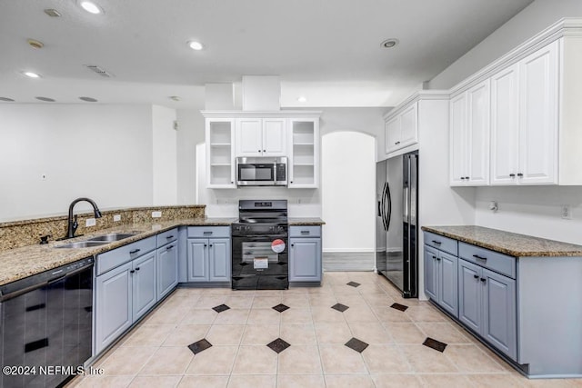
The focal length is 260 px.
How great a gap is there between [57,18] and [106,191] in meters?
3.12

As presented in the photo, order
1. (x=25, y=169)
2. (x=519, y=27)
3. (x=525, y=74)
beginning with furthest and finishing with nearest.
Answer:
(x=25, y=169) → (x=519, y=27) → (x=525, y=74)

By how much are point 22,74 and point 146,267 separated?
3398mm

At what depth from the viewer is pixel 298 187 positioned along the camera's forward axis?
3693mm

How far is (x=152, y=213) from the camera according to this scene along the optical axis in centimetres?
359

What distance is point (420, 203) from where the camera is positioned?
291cm

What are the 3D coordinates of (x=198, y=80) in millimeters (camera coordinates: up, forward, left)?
(1654, 3729, 1343)

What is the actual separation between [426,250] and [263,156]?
2.34 meters

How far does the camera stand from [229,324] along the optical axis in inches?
98.3

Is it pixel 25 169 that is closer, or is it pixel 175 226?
pixel 175 226

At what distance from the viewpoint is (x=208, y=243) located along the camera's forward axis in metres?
3.33

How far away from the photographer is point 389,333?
233cm

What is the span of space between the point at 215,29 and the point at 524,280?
3.31 metres

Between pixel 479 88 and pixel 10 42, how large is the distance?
4807 mm

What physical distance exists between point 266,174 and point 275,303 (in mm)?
1638

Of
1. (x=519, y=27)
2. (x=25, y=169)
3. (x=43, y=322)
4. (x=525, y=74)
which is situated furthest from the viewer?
(x=25, y=169)

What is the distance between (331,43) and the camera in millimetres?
2773

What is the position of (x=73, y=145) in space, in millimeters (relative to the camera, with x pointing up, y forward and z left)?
(883, 4691, 3988)

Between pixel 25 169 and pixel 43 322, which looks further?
pixel 25 169

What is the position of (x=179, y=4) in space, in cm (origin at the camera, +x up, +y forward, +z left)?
(161, 218, 95)

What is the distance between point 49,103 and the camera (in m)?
4.63

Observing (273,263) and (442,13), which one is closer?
(442,13)

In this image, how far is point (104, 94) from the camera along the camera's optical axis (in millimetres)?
4215
